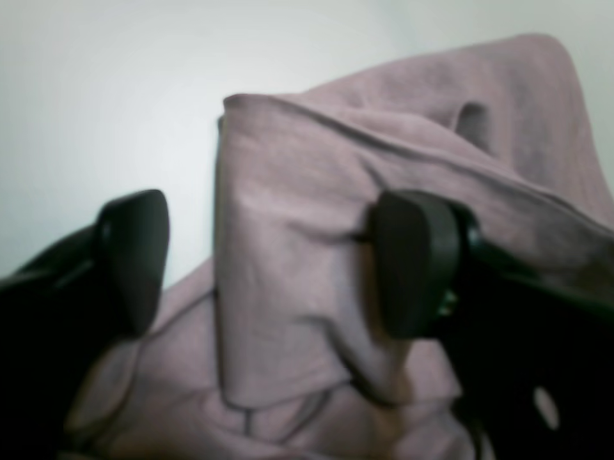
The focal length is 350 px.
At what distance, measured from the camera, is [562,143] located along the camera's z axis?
149 millimetres

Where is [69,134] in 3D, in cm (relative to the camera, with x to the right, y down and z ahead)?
(-8.2, -3.3, 11.3)

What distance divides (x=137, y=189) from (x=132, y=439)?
3.07 inches

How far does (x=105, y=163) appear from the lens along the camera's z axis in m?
0.116

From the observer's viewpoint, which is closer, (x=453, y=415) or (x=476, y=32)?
(x=453, y=415)

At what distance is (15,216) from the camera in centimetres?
10.4

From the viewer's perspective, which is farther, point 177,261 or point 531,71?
point 531,71

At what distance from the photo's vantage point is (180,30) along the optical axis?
0.132 metres

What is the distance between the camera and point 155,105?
125 mm

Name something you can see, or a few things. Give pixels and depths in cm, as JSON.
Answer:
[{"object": "t-shirt", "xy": [306, 255], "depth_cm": 10.5}, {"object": "table", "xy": [19, 115], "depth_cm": 10.9}]

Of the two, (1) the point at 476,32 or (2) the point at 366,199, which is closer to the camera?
(2) the point at 366,199

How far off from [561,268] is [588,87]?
129 millimetres

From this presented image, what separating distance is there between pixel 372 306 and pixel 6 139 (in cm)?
13.2

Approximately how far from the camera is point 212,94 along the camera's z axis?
0.132m

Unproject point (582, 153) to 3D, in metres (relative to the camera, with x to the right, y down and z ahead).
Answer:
(0.117, -0.033, 0.158)

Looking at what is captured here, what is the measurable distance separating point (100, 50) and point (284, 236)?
9.9cm

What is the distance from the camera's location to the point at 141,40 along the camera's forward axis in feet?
0.415

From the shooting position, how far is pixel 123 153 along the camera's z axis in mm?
118
